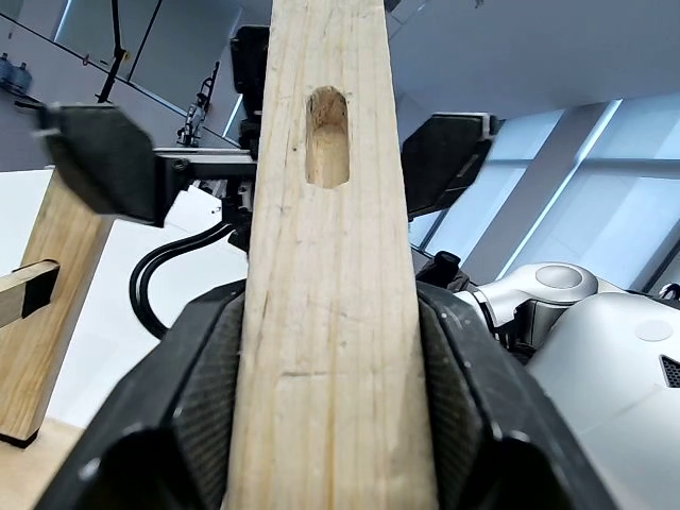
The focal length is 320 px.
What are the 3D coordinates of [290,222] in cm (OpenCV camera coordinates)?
(-1.3, -1.3, 8.3)

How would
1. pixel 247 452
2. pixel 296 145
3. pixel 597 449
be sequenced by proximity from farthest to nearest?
1. pixel 597 449
2. pixel 296 145
3. pixel 247 452

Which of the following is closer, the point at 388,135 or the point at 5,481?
the point at 388,135

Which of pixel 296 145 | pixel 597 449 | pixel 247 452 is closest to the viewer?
pixel 247 452

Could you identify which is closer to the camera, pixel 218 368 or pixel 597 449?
pixel 218 368

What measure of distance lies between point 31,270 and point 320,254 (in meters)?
0.203

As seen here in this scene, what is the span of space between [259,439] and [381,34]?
12.9cm

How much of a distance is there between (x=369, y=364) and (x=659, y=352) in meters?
0.231

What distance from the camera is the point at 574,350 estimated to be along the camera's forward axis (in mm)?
235

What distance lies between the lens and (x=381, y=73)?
0.348 ft

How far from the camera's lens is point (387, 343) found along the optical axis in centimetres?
7.3

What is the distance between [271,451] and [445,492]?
0.034 m

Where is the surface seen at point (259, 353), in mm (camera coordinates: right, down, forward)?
(-18, 18, 71)

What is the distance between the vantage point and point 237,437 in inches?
2.57

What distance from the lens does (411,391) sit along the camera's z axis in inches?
2.71

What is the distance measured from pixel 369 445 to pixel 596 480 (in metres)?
0.037

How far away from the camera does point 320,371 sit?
0.070m

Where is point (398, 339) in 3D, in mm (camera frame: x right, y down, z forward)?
(13, 15, 73)

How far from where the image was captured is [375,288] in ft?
0.252

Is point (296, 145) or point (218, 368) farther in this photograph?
point (296, 145)

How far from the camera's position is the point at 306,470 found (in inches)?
2.51

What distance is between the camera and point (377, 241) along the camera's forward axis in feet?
0.267
